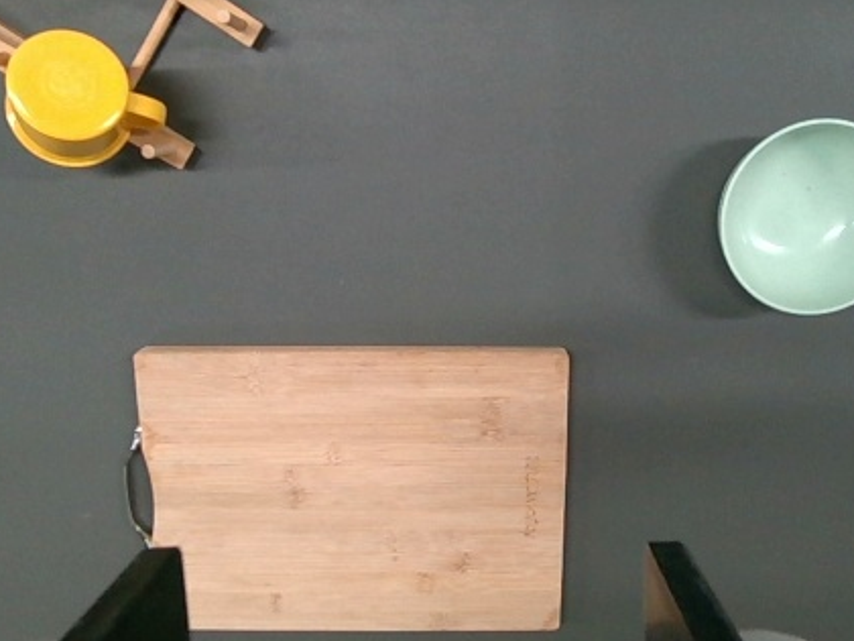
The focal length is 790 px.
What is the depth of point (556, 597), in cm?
64.4
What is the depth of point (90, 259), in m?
0.59
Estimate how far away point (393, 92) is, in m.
0.57
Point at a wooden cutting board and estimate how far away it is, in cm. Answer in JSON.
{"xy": [342, 487], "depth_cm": 62.0}
